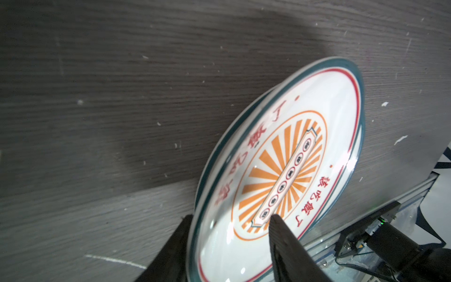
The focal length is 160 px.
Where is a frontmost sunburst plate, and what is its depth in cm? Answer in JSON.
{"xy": [281, 165], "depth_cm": 11.8}
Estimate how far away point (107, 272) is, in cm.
11.9
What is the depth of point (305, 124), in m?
0.11
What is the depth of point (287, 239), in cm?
7.2
